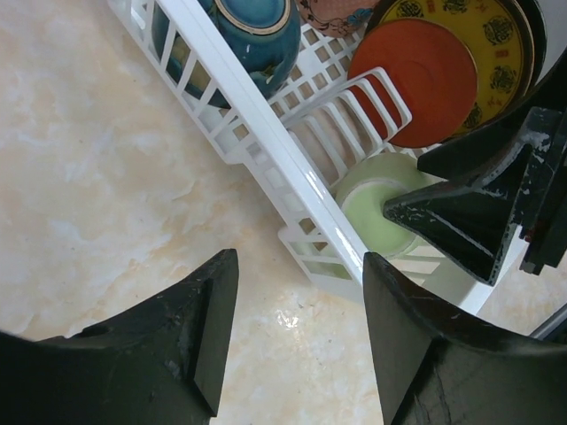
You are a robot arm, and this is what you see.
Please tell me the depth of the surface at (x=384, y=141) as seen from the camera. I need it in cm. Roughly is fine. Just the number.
36
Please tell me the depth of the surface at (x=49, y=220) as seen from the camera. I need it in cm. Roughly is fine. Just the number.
28
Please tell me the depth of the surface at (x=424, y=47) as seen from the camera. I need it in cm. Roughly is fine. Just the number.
31
